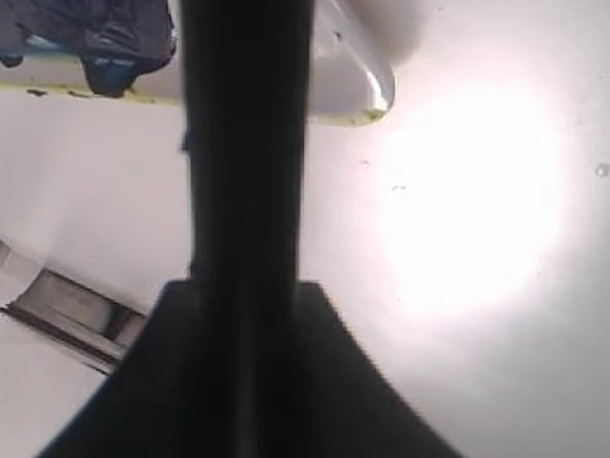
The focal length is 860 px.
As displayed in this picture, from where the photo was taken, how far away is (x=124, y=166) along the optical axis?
0.44 m

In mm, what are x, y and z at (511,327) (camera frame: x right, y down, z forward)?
(84, 40, 375)

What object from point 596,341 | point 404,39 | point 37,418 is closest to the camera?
point 404,39

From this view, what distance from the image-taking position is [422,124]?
0.827 feet

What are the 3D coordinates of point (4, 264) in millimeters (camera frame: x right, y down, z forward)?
(-379, 46, 1078)

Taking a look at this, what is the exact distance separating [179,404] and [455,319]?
0.33m

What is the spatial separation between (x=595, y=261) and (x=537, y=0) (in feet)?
0.40

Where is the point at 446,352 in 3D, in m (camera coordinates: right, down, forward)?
(0.071, 0.061, 0.456)

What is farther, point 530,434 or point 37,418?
point 37,418

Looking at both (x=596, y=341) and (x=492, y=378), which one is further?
(x=492, y=378)

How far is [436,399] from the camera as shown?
1.833 ft

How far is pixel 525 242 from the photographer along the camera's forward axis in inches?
11.52

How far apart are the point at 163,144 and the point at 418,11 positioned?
198 mm

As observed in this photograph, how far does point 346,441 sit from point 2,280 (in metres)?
1.09

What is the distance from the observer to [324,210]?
0.36m

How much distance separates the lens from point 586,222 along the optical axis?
0.855 feet

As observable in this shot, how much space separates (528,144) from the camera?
0.23 m

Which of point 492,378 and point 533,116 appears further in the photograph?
point 492,378

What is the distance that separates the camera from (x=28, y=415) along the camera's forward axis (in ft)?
4.40

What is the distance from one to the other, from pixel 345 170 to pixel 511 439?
308 millimetres

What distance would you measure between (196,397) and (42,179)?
50.6 cm

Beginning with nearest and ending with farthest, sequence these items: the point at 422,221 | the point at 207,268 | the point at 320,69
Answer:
1. the point at 207,268
2. the point at 320,69
3. the point at 422,221

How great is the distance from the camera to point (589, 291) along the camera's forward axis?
0.30 meters
